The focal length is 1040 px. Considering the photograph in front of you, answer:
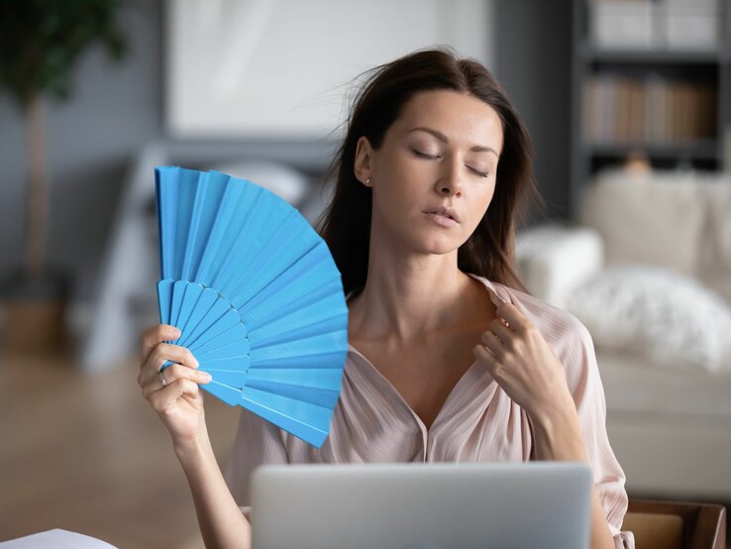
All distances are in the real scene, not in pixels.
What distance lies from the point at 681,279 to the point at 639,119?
7.28ft

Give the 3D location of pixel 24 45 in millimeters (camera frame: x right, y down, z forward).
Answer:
(-1844, -1239, 5625)

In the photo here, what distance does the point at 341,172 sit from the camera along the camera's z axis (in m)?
1.44

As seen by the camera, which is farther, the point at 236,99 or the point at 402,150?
the point at 236,99

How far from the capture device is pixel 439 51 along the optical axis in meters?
1.35

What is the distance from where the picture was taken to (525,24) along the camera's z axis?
5.63 m

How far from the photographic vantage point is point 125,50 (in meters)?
5.80

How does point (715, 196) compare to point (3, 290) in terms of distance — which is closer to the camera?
point (715, 196)

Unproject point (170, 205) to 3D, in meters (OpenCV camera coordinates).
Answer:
(-0.20, -0.07, 1.08)

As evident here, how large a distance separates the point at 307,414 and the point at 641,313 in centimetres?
205

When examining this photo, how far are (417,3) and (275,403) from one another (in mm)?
4838

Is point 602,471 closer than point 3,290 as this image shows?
Yes

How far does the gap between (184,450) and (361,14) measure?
4903mm

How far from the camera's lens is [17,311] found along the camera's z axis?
218 inches

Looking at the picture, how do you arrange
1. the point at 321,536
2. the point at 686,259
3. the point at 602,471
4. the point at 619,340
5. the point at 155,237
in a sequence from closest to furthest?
the point at 321,536
the point at 602,471
the point at 619,340
the point at 686,259
the point at 155,237

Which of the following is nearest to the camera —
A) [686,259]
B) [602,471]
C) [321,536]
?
[321,536]

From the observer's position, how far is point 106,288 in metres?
5.12

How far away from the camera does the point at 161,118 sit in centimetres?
599

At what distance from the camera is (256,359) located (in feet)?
3.74

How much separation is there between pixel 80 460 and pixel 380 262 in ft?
8.32

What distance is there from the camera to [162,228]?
1.07 metres

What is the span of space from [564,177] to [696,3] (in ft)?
3.71

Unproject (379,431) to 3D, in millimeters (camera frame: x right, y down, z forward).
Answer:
(18, 194, 1285)
